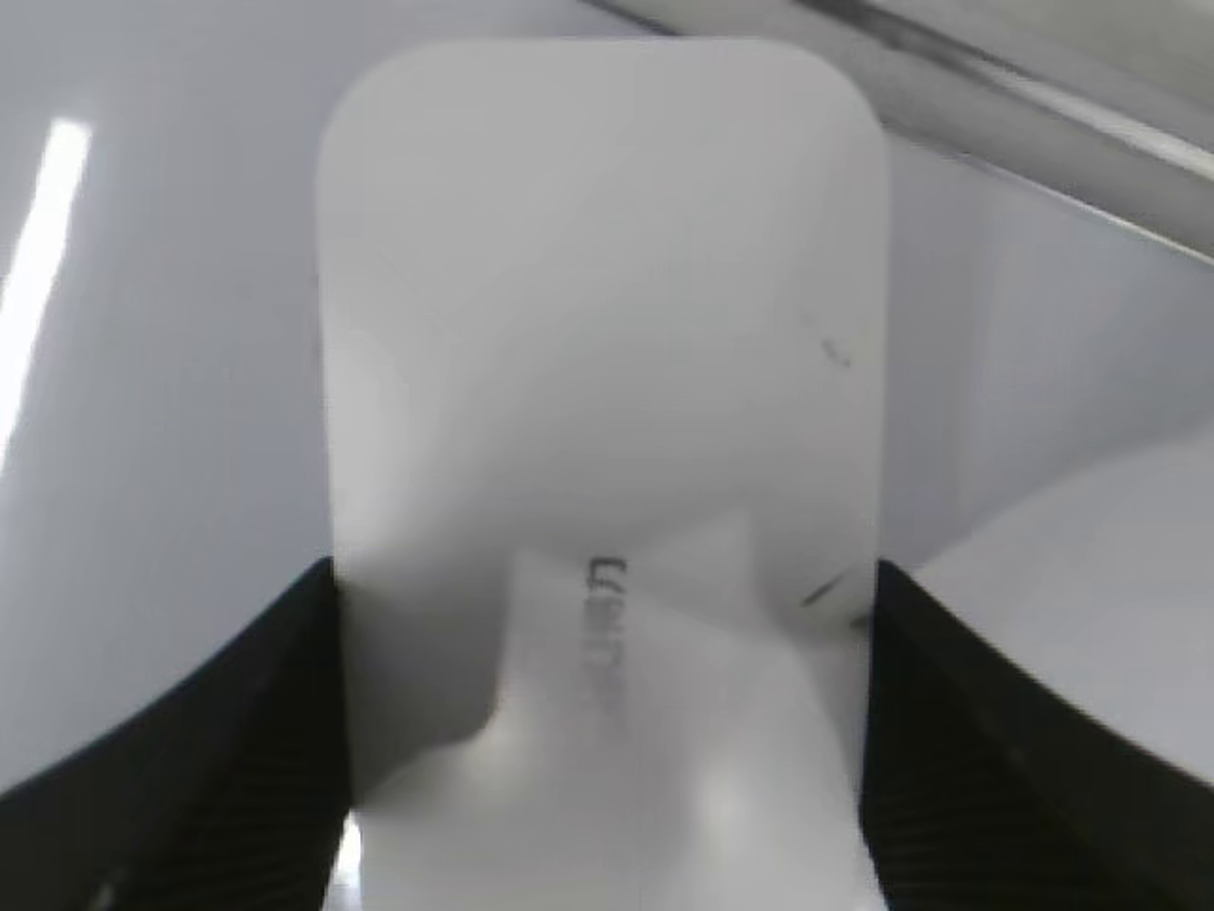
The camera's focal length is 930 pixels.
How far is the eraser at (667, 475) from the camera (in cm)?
10.0
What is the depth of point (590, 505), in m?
0.101
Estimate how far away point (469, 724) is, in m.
0.106
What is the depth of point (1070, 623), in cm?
13.7
